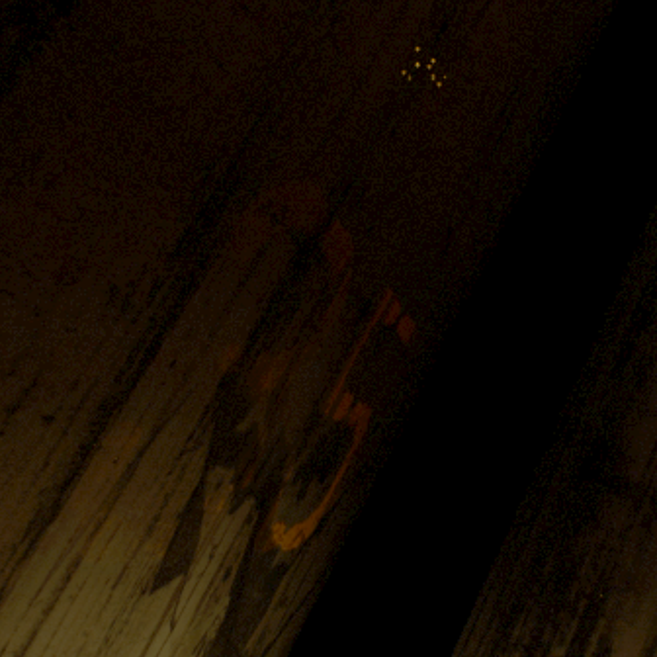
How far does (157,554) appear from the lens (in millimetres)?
1314

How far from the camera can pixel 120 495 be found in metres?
1.13

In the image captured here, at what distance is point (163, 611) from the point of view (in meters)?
1.44

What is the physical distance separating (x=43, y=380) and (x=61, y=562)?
37 centimetres

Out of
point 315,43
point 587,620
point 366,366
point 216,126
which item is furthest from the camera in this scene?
point 587,620

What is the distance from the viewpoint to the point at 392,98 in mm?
1309

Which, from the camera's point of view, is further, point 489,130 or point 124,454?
point 489,130

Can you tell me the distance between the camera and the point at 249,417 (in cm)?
139

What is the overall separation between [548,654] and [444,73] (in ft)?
6.66

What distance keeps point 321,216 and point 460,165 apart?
73 centimetres

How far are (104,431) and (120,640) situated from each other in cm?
56

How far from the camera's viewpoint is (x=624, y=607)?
2256mm

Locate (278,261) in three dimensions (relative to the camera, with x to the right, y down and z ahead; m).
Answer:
(-0.09, -0.14, 1.22)

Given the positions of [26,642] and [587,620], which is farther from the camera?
[587,620]

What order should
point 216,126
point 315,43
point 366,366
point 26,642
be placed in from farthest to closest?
point 366,366 → point 26,642 → point 315,43 → point 216,126

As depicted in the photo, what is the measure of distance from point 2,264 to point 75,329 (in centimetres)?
15

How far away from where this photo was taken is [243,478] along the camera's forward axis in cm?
149

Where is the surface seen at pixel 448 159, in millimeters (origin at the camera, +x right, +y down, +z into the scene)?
(347, -490, 1723)

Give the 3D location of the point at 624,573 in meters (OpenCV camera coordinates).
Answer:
(1.08, 0.87, 2.28)

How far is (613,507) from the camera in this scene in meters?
2.35

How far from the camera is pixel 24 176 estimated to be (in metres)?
0.71

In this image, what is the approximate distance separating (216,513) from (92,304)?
0.72 m

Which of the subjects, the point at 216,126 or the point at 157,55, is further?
the point at 216,126
